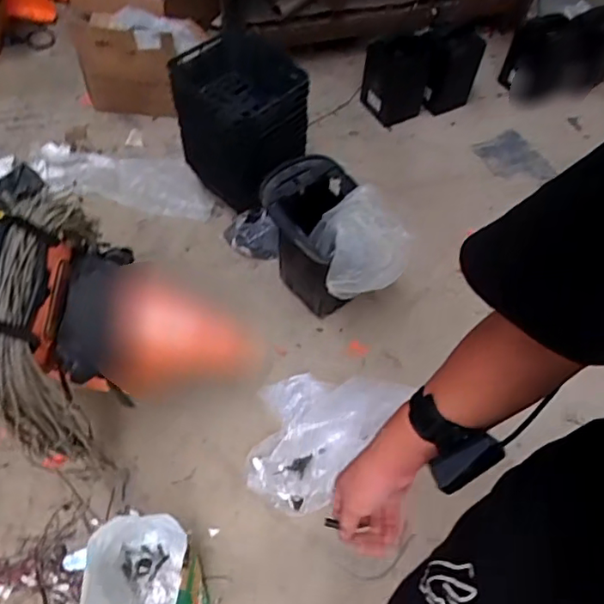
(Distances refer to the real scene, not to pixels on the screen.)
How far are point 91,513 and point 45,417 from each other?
15.57 inches

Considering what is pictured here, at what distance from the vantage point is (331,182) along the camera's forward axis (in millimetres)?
1515

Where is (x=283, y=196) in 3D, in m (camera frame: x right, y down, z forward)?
(-0.047, -0.278, 1.494)

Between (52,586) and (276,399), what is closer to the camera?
(52,586)

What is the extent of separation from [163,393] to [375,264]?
24.54 inches

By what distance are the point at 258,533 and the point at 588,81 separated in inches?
85.13

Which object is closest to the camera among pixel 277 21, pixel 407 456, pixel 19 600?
pixel 407 456

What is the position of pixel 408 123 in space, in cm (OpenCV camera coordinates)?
(41.4, -69.4, 219.7)

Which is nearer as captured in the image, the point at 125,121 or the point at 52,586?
the point at 52,586

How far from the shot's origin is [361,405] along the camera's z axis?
1.434 m

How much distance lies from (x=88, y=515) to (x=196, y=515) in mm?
245

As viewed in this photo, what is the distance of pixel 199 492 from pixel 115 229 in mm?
876

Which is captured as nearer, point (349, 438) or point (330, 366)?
point (349, 438)

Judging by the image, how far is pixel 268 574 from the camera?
127.0cm

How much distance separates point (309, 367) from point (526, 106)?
1.423m

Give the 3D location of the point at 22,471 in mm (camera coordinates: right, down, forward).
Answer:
(-674, 409, 1382)

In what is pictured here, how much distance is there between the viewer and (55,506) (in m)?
1.335

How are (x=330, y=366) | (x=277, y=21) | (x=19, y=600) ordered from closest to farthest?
(x=19, y=600)
(x=330, y=366)
(x=277, y=21)

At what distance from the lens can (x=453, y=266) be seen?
178.3 centimetres

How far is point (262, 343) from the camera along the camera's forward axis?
5.218 ft

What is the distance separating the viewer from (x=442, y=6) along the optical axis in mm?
2389

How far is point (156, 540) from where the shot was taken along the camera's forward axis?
1278 millimetres

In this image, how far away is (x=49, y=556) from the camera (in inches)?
50.11
